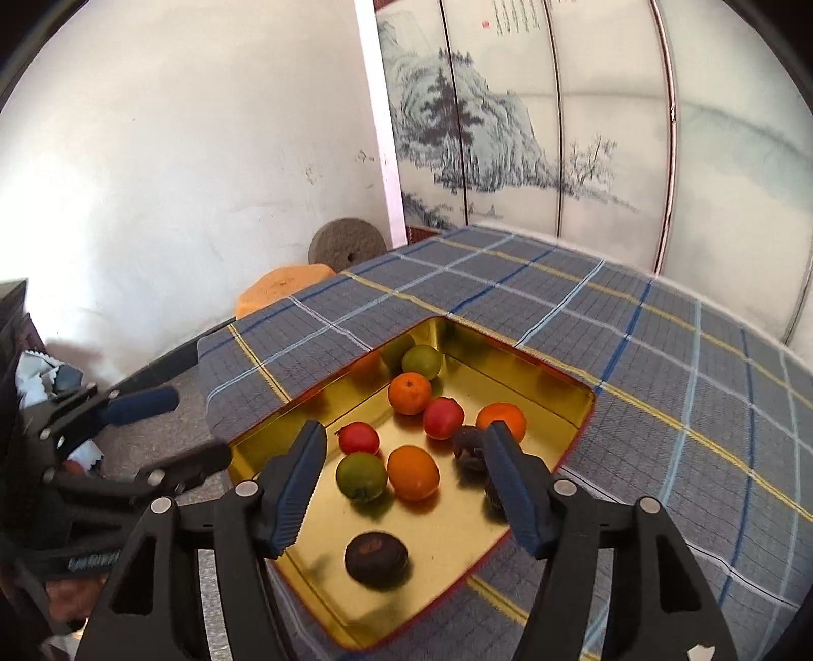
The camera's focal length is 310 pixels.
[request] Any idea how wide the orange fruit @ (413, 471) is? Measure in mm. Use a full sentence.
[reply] Side to side, the width of the orange fruit @ (413, 471) is about 34 millimetres.
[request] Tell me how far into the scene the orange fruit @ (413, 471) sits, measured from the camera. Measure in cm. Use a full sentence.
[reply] From the lens, the orange fruit @ (413, 471) is about 19.6 centimetres away.
